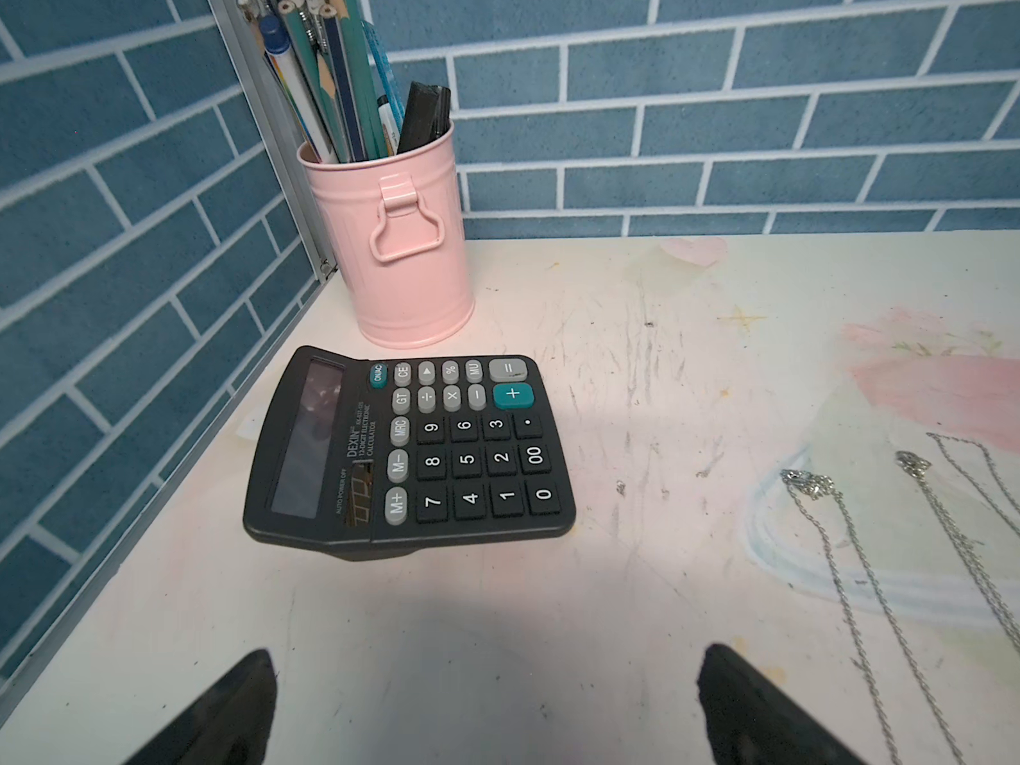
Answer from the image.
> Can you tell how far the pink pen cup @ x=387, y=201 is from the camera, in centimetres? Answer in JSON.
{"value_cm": 24.3}
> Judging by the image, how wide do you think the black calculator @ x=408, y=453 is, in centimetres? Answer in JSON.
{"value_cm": 14.9}
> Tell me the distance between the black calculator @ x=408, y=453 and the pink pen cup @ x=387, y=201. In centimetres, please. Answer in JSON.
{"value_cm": 13.3}
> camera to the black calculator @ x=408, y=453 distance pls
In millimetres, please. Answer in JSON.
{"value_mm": 218}
